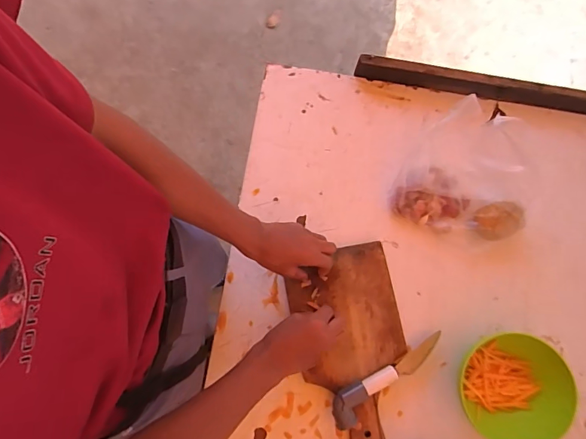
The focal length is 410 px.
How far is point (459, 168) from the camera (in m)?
0.55
